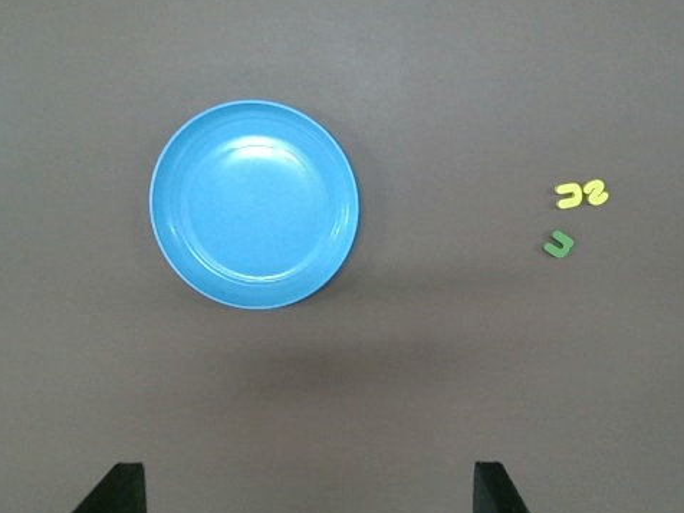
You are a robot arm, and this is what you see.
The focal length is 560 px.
how far do the fingers have to go forward to get to the blue plate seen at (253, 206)
Measure in centimetres.
=> About 39 cm along the axis.
In the gripper frame, how far must I translate up or down so I'm aligned with the blue plate in centimetres?
=> Roughly 8 cm up.
left shift needed to align gripper with the blue plate? Yes or no?
=> Yes.
